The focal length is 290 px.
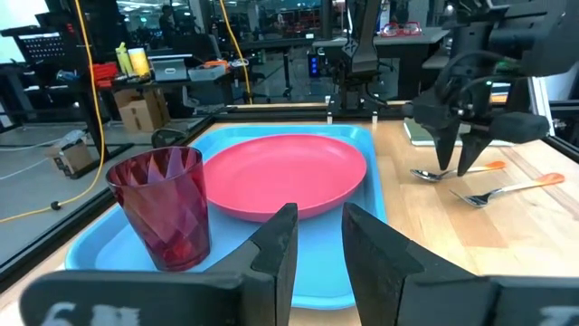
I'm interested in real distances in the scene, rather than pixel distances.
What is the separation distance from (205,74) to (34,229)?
72.00 inches

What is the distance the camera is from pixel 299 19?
12.575 feet

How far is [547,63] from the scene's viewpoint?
1.005 ft

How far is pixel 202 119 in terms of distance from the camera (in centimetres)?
80.5

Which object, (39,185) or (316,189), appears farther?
(39,185)

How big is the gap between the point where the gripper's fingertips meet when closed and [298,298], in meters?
0.184

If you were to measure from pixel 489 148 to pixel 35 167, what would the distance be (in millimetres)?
4616

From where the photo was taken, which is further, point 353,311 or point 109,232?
point 109,232

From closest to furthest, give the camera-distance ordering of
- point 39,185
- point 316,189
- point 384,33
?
point 316,189 < point 384,33 < point 39,185

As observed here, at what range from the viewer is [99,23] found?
3317 millimetres

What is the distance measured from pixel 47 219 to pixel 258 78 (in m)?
2.830

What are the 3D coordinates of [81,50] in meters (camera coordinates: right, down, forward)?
(-1.711, -0.938, 2.358)

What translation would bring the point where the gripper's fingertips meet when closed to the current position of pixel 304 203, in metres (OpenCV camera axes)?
(0.008, 0.035, 0.315)

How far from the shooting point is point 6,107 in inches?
185.02

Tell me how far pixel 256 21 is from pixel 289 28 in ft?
1.445

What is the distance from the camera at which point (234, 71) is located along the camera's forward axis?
114.16 inches

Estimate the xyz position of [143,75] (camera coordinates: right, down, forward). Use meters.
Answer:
(-1.297, -0.784, 2.539)

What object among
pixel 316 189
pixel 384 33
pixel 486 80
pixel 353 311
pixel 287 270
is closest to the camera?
pixel 287 270

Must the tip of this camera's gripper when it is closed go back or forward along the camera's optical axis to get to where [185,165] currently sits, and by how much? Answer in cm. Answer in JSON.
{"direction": "forward", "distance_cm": 23.4}

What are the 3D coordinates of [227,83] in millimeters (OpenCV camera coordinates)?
(-599, -759, 2718)

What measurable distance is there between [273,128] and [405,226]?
392 mm

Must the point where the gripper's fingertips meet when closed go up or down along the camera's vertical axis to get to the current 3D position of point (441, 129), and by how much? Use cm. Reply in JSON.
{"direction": "up", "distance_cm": 6.6}

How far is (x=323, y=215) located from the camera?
412mm

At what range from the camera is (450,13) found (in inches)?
14.64

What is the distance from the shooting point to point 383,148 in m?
0.619

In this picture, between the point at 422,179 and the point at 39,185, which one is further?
the point at 39,185

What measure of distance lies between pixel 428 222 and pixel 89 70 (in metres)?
2.925
